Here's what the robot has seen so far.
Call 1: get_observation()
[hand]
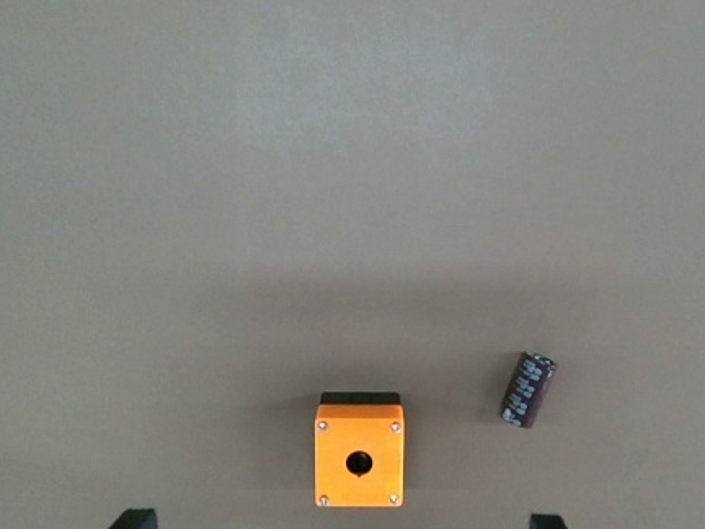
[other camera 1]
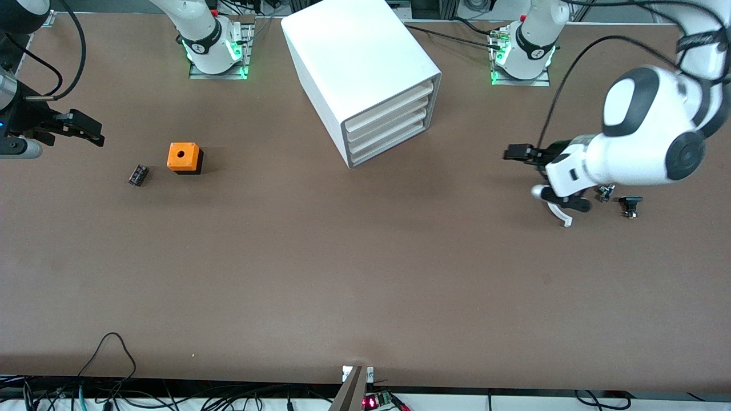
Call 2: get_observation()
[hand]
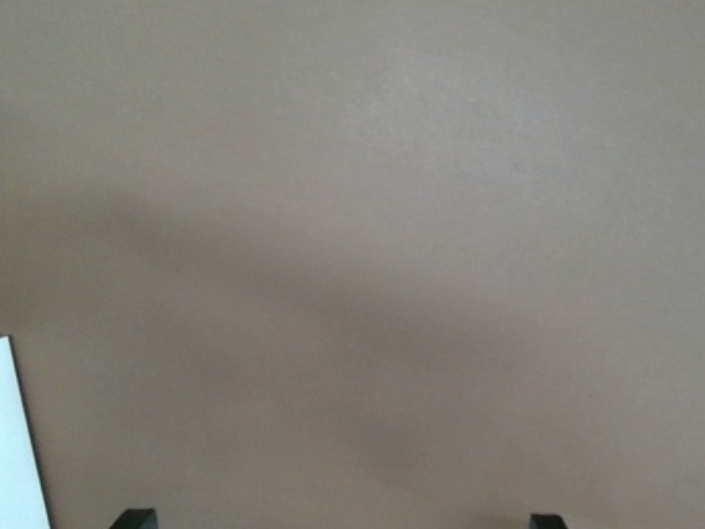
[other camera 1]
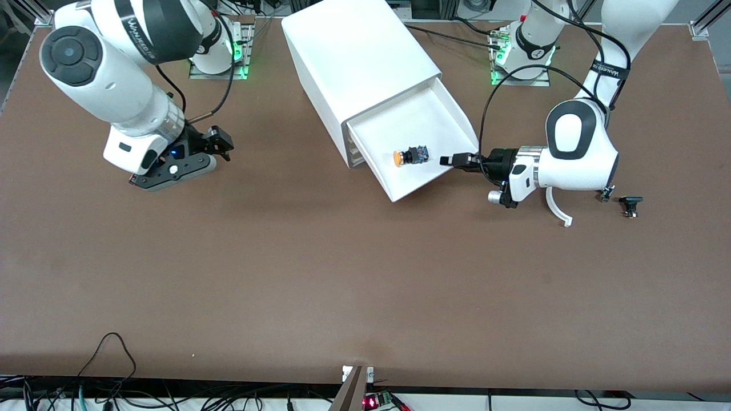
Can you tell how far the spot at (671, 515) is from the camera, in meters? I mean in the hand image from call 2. Its depth is about 0.477 m.
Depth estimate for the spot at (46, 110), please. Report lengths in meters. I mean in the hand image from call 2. I'd say 0.485 m.
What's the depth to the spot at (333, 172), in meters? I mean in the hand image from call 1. Estimated at 0.533 m.
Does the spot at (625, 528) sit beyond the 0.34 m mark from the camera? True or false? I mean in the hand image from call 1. True.
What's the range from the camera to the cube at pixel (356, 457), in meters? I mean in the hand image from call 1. 0.520 m.
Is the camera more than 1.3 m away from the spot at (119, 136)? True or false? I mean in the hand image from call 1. False.
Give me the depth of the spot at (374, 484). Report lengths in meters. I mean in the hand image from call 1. Roughly 0.512 m from the viewpoint.
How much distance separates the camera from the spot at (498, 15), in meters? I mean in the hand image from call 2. 0.445 m.
